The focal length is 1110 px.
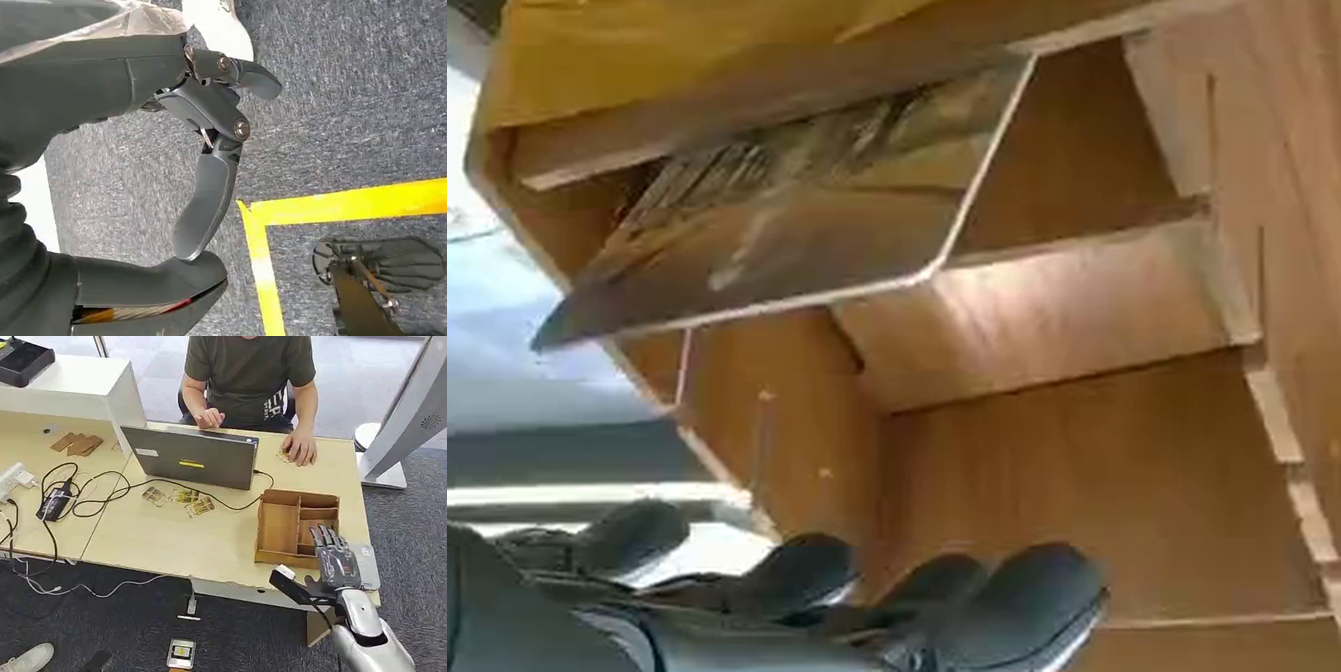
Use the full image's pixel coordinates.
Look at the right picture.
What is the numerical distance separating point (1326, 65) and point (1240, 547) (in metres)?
0.085

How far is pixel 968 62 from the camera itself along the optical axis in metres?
0.125

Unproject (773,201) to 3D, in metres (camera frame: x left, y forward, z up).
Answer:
(0.014, 0.124, 0.015)

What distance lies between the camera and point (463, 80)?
211 mm

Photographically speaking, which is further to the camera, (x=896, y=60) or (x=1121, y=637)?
(x=1121, y=637)

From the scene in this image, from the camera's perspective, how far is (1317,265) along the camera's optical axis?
0.193 m

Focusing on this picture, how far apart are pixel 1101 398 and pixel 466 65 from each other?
14.2 cm

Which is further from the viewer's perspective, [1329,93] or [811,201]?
[1329,93]

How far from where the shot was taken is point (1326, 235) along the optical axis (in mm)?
192

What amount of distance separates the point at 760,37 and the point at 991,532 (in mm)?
124

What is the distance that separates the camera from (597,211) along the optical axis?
0.178m

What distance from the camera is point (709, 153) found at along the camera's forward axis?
14.6cm

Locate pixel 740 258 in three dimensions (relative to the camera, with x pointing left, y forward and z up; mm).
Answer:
(16, 117, 8)

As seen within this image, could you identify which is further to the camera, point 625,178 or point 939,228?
point 625,178

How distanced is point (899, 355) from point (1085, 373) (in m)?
0.039

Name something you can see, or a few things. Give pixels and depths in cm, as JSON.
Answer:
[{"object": "card", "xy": [794, 198], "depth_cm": 12.2}]

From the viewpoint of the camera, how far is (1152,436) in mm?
219

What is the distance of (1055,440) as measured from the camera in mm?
231
